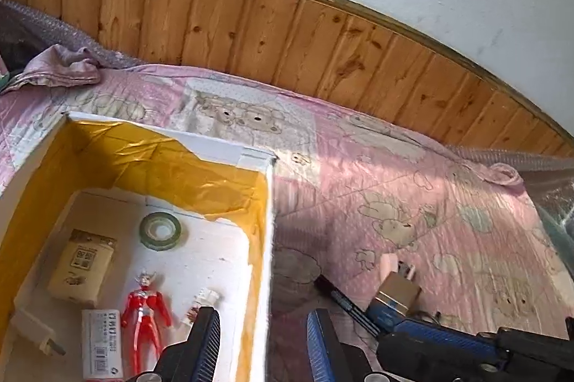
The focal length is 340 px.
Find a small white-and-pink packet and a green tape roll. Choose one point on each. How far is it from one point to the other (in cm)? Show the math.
Small white-and-pink packet: pixel (101, 344), depth ≈ 26.9 cm
Green tape roll: pixel (162, 231), depth ≈ 37.8 cm
Gap in the image plane ≈ 10.6 cm
Depth gap = 37.8 - 26.9 = 10.9 cm
Straight-line distance = √(gap in the image plane² + depth gap²) = √(10.6² + 10.9²) = 15.2 cm
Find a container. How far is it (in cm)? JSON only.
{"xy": [267, 253], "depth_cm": 25.0}
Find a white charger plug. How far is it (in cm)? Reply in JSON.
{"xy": [35, 330], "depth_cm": 24.2}
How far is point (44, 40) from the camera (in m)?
0.498
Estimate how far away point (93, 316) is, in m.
0.282
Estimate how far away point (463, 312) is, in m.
0.427
